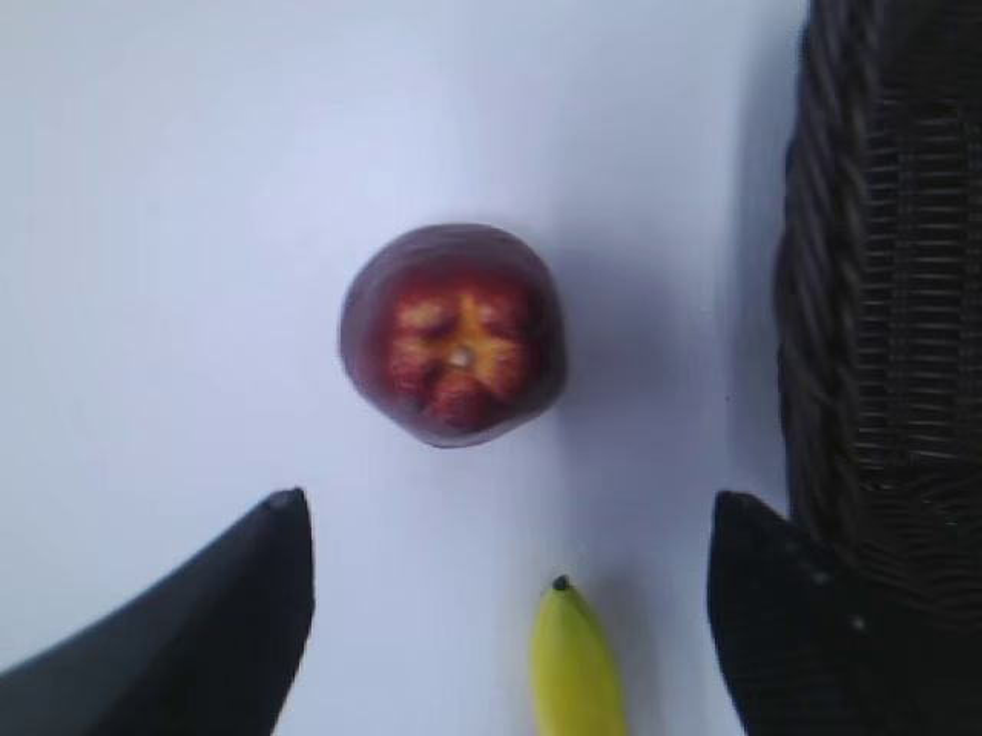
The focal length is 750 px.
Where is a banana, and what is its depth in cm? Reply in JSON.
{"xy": [576, 667], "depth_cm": 24.8}
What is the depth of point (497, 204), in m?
0.25
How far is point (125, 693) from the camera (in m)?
0.07
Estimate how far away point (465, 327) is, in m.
0.19
